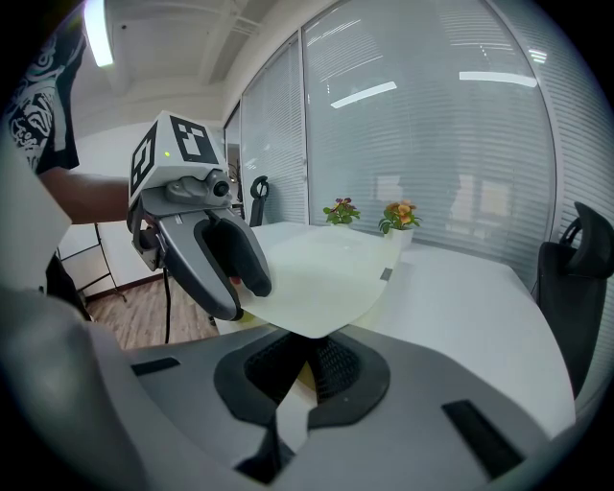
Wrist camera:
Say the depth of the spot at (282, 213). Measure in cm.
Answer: It's roughly 106.2cm from the lens.
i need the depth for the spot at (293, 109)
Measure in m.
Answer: I'd estimate 0.731m.
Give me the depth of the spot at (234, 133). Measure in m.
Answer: The depth is 1.720m.
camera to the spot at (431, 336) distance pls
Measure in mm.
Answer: I'd say 129mm.
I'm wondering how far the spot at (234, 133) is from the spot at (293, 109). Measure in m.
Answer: 1.622m
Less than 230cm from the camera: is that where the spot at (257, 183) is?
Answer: yes
